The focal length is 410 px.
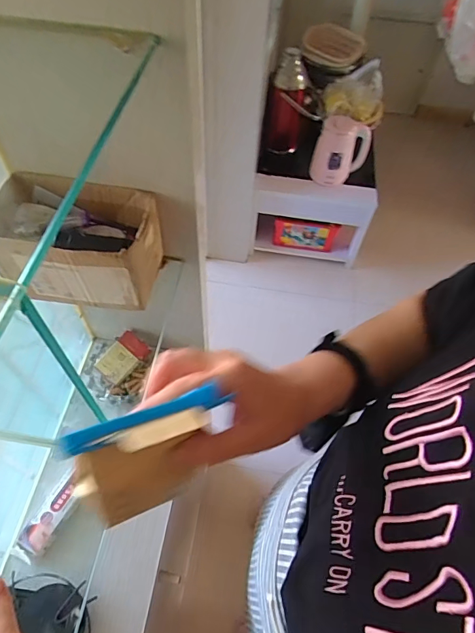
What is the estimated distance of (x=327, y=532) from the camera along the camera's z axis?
33.6cm

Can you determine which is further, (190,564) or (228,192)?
(228,192)

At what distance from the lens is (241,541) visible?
122.1 centimetres

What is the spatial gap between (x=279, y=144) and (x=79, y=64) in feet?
4.181

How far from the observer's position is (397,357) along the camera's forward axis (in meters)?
0.415

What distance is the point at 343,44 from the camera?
75.09 inches

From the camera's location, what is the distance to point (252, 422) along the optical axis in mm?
296

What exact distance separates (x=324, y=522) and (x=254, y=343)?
1.546 meters

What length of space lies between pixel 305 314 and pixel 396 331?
4.525 ft

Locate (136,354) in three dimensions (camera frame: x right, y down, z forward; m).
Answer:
(-0.178, 0.066, 0.724)

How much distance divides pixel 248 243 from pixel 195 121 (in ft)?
4.244

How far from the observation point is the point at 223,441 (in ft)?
0.937

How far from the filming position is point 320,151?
4.685 feet

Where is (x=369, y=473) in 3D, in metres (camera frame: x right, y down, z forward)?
(0.104, 0.124, 0.324)

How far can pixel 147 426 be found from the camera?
0.249 meters

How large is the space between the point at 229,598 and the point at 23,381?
92.3cm

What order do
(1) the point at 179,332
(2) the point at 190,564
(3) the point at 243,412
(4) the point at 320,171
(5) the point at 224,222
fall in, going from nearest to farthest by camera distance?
1. (3) the point at 243,412
2. (1) the point at 179,332
3. (2) the point at 190,564
4. (4) the point at 320,171
5. (5) the point at 224,222

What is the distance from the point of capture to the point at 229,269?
5.539 feet

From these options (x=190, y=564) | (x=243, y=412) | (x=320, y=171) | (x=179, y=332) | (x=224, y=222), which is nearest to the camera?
(x=243, y=412)

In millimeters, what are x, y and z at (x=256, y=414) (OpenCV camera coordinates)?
(14, 72, 300)

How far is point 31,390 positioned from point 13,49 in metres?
0.472

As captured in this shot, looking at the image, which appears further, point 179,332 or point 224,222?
point 224,222

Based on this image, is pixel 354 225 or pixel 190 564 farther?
pixel 354 225
